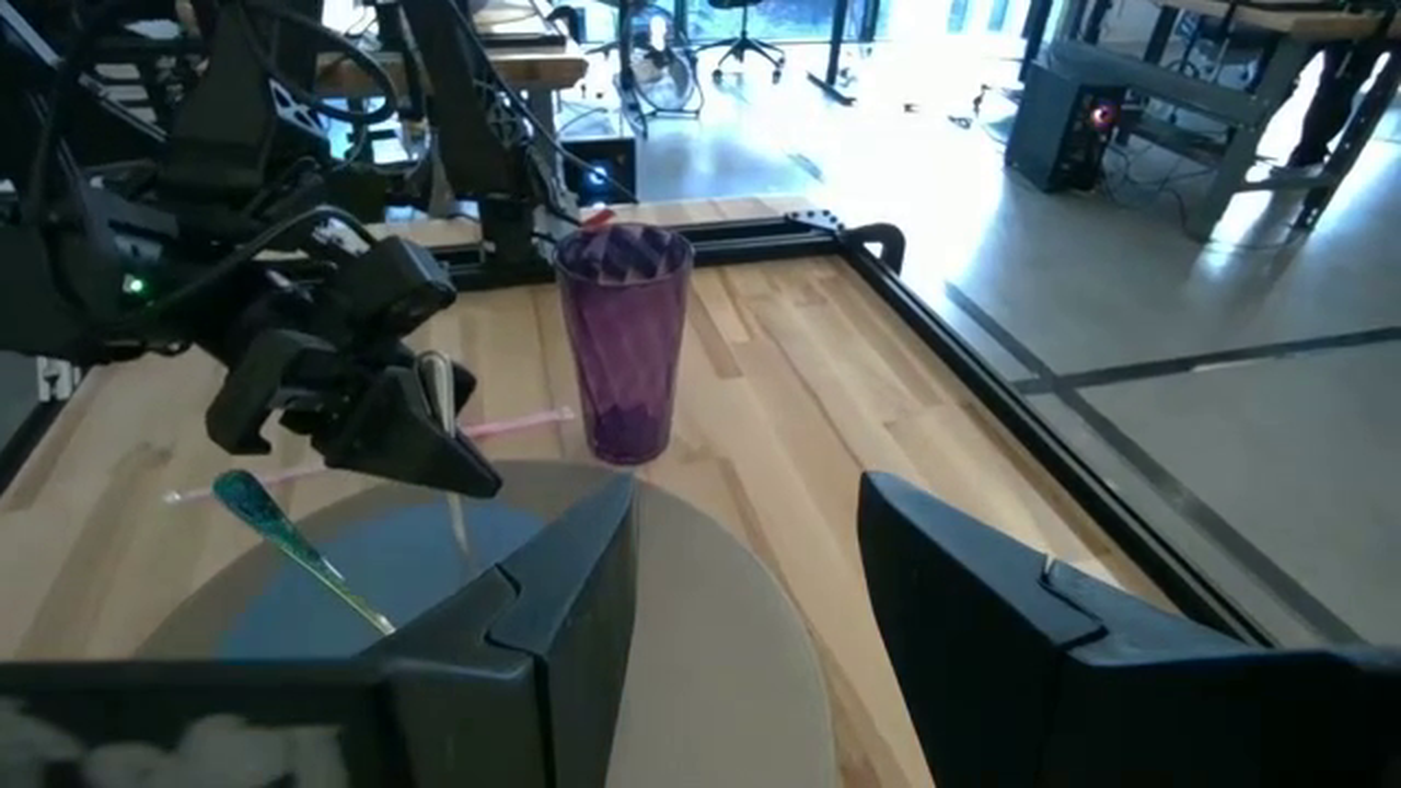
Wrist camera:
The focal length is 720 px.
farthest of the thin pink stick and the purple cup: thin pink stick
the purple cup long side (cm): 17.0
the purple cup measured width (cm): 7.5
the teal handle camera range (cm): 36.6
